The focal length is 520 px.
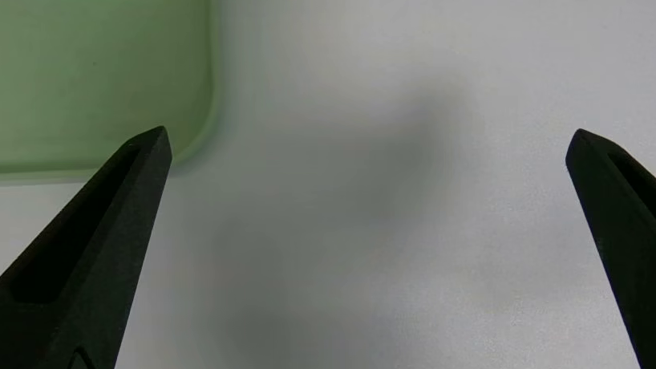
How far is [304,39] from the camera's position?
0.22 metres

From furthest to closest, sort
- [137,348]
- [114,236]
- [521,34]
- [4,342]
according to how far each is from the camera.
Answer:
[137,348] → [521,34] → [114,236] → [4,342]

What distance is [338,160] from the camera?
219 mm

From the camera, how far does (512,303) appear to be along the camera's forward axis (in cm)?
21.4

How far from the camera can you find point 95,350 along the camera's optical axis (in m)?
0.08

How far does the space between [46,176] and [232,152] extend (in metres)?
0.09

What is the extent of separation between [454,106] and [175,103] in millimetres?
118

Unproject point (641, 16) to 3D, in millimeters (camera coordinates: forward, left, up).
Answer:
(205, -124, 67)

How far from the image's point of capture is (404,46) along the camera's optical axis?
0.21 metres

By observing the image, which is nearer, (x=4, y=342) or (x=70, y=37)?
(x=4, y=342)

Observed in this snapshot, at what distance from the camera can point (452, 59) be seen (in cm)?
21.3

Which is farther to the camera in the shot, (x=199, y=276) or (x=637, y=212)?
(x=199, y=276)

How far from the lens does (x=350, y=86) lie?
217 mm

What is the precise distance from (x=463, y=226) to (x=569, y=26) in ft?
0.30

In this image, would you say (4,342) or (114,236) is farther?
(114,236)

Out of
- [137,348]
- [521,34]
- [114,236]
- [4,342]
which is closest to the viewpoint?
[4,342]

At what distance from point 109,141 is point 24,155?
1.62 inches

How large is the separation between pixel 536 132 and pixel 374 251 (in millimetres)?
82

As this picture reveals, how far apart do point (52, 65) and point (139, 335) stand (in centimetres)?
12.6

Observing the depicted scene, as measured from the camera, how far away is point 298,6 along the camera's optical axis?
218 millimetres

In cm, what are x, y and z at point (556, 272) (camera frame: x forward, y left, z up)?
(21.1, -9.2, -3.5)

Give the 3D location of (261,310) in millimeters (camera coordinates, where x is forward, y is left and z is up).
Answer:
(225, 29, -54)

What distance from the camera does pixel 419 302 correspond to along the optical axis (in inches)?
8.57
